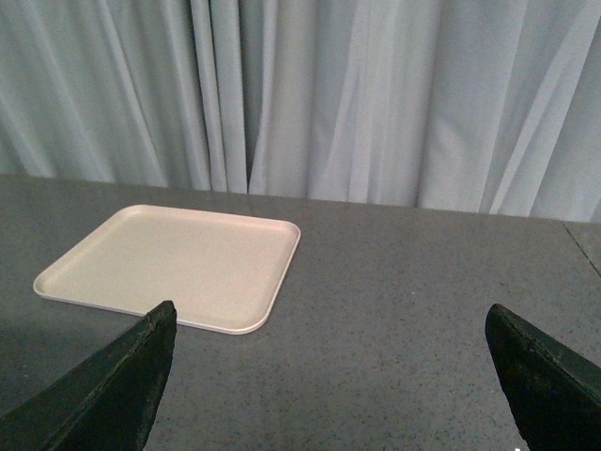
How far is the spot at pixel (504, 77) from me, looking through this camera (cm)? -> About 47.8 centimeters
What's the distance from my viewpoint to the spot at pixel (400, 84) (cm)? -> About 54.5 centimeters
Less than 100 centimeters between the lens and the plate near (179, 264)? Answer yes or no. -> Yes
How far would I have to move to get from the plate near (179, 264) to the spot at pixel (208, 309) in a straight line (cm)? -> About 10.9 centimeters
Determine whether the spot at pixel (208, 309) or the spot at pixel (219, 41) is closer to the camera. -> The spot at pixel (208, 309)
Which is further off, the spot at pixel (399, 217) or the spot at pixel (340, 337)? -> The spot at pixel (399, 217)
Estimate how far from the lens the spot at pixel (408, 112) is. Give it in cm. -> About 57.1 centimeters
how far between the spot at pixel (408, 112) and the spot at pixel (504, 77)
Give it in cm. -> About 13.7 centimeters
